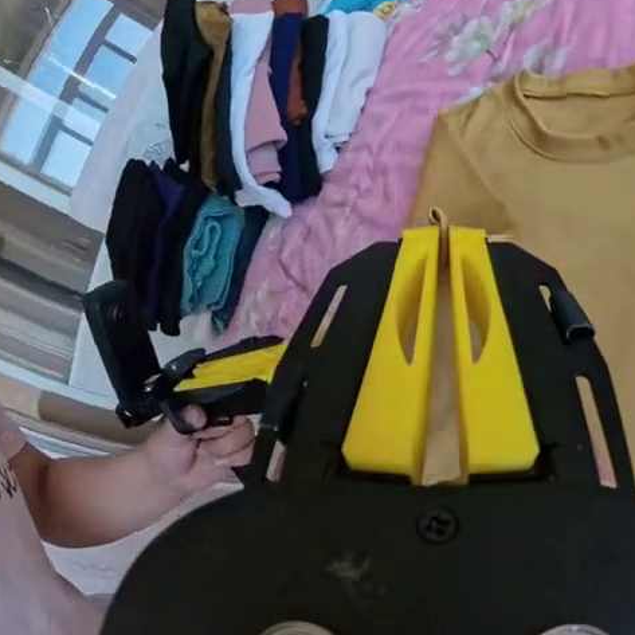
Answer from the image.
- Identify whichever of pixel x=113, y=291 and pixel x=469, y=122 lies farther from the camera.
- pixel x=469, y=122
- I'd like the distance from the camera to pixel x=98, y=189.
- approx. 118.4 cm
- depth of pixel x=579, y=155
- approx. 22.7 cm
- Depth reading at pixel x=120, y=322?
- approx. 26.7 cm
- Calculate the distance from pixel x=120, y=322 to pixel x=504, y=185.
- approx. 33.7 cm
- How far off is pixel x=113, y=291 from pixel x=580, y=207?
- approx. 35.5 cm
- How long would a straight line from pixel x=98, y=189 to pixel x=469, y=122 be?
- approx. 127.3 cm
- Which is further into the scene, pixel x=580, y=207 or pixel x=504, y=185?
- pixel x=504, y=185
